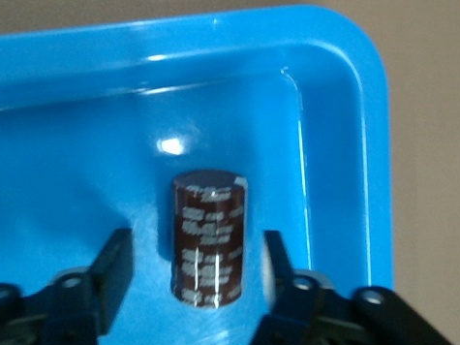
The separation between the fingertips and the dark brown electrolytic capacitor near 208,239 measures 3.3 cm.
